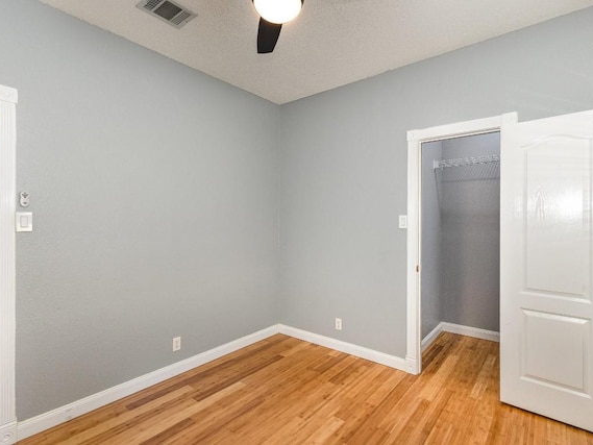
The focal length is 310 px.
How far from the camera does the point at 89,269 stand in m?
2.35

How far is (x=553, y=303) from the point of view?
2.11m

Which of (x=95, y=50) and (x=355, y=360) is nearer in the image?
(x=95, y=50)

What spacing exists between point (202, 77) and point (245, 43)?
0.72 metres

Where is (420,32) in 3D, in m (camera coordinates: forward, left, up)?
(2.37, -0.95, 1.45)

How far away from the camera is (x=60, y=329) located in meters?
2.22

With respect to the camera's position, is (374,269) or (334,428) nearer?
(334,428)

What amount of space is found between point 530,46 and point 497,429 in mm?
2721

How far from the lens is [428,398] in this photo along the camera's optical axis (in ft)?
8.03

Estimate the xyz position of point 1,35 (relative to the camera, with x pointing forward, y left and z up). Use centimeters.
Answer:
(198, 181, 114)

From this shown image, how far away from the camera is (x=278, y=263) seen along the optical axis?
3.93 m

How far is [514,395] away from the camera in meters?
2.26

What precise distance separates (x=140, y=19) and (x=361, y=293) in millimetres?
2986

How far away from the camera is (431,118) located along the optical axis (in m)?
2.76

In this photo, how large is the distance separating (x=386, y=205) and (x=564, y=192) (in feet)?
4.43

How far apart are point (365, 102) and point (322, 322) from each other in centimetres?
241

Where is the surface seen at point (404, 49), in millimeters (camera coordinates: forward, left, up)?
(2607, -910, 1449)

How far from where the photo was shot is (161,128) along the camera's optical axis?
277 cm

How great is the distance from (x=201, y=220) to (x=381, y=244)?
1781 millimetres

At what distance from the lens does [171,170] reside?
2.84 m

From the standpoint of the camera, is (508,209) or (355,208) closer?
(508,209)
